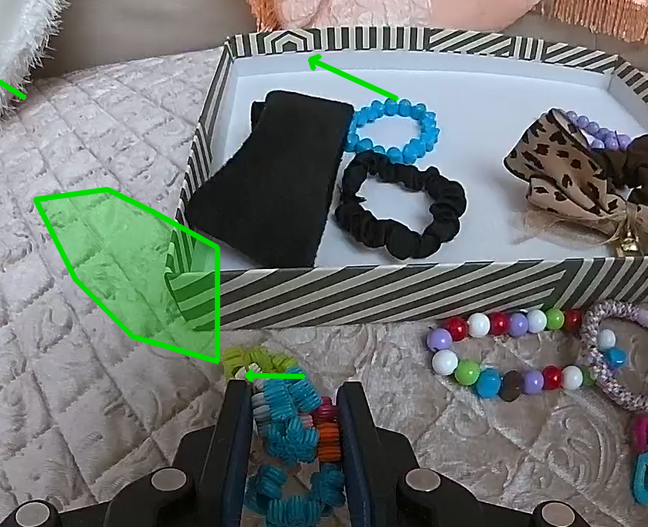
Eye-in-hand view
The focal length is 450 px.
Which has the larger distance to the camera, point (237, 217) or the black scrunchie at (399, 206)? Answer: The black scrunchie at (399, 206) is further away.
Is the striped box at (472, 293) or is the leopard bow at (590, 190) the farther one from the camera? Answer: It's the leopard bow.
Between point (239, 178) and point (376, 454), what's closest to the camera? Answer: Closer: point (376, 454)
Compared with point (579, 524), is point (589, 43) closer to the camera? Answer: No
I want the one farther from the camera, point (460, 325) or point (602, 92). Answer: Looks like point (602, 92).
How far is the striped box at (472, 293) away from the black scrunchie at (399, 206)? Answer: Roughly 7.0 cm in a straight line.
